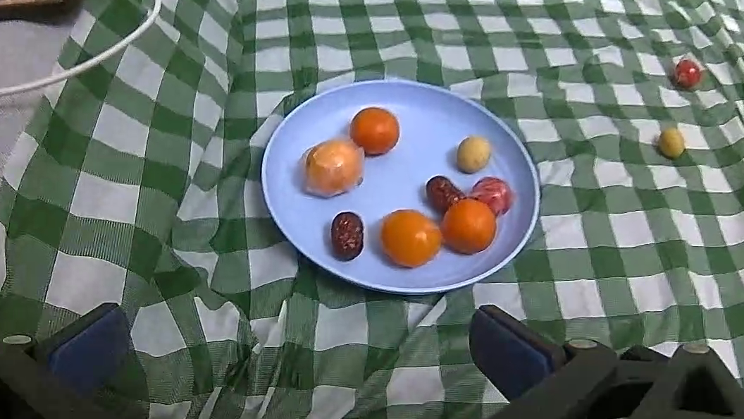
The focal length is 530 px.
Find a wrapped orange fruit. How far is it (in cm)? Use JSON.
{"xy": [335, 168], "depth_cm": 36.1}
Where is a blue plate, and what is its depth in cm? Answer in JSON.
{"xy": [520, 163], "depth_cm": 37.5}
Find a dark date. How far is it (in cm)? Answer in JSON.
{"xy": [347, 235], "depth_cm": 34.0}
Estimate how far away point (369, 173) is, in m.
0.393
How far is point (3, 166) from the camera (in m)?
0.219
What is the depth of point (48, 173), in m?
0.243
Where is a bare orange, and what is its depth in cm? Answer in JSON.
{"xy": [375, 131], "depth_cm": 39.3}
